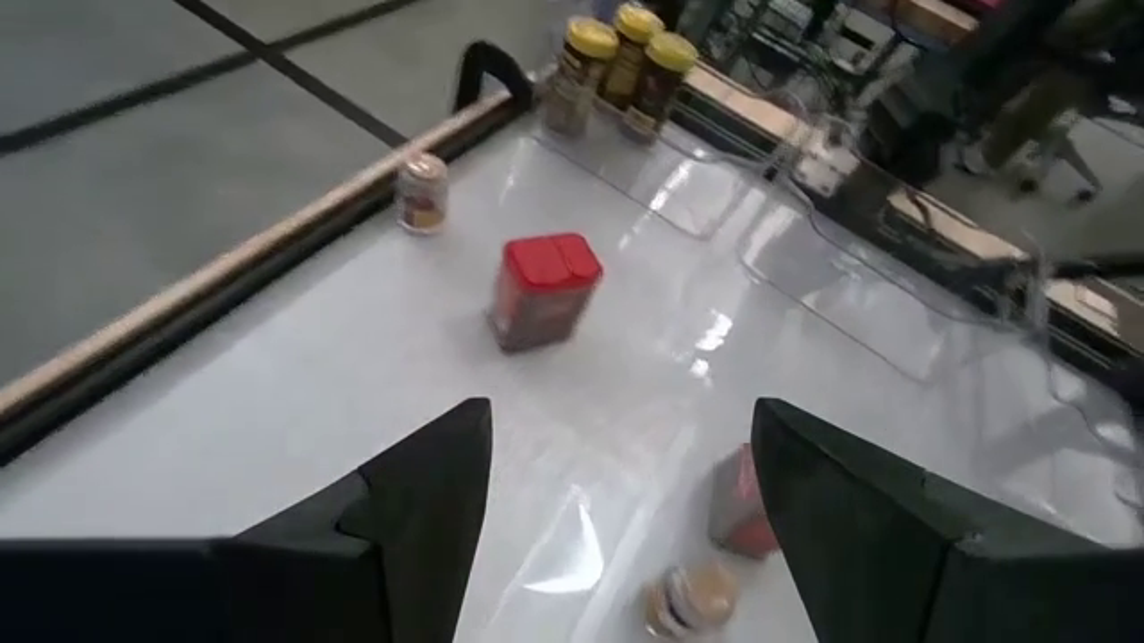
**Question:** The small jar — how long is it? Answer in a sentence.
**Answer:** It comes to about 0.065 m.

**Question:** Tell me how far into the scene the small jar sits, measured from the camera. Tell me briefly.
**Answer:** 0.461 m, roughly.

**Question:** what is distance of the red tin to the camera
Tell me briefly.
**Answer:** About 0.394 m.

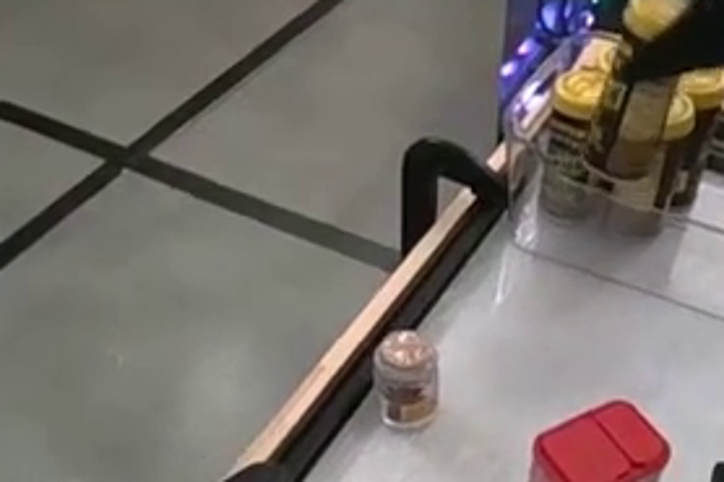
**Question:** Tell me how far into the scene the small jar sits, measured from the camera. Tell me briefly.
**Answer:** 0.523 m, roughly.

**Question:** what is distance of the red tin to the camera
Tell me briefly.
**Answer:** About 0.434 m.

